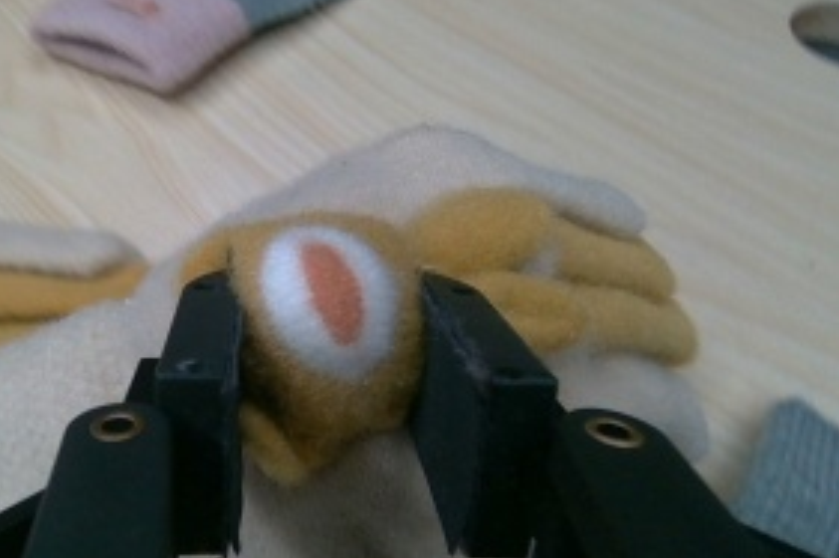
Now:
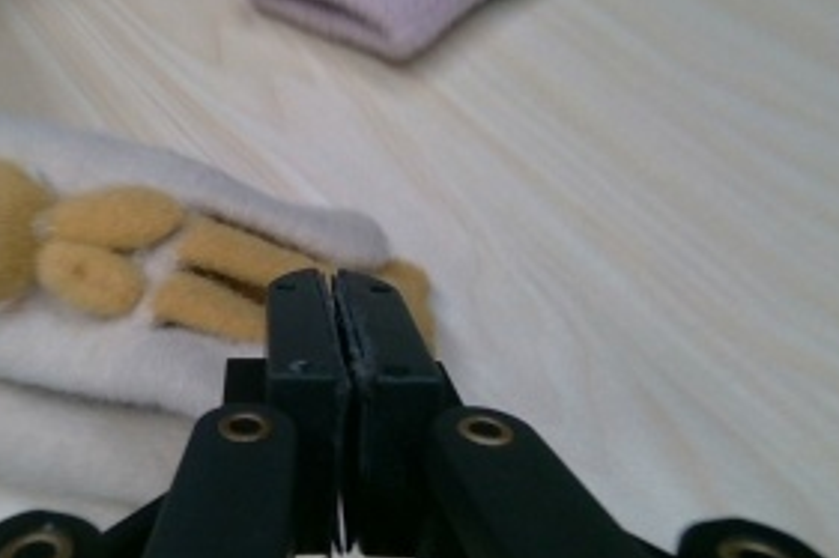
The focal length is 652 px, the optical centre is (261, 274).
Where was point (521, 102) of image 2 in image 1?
[276, 125]
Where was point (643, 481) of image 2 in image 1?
hidden
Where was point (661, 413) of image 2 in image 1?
hidden
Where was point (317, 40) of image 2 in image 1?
[101, 80]
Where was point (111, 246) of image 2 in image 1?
moved
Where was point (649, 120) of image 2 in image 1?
[385, 135]
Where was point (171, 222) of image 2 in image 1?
moved
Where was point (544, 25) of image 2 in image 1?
[305, 57]
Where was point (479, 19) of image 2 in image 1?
[248, 55]
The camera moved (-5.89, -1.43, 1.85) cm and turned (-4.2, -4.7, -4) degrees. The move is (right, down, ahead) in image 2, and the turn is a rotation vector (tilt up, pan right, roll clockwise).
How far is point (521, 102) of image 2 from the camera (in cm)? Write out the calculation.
Match in image 1: (276, 125)
Lens distortion: small
With the camera's turn undone = (276, 125) rotated by (4.2, 4.7, 4) degrees = (343, 76)
Disparity in x = 343 − 521 = -178 px
Pixels from centre = 343 − 261 = 82 px
Depth = (focal length × move right − pixels from centre × move ahead) / disparity = (652 × (-5.89) − 82 × 1.85) / (-178) = (-3840.28 − 151.7) / (-178) = -3991.98 / (-178) = 22.4 cm
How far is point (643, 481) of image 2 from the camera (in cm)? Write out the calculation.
Match in image 1: hidden, so can't triangulate
Depth ≈ 15.8 cm
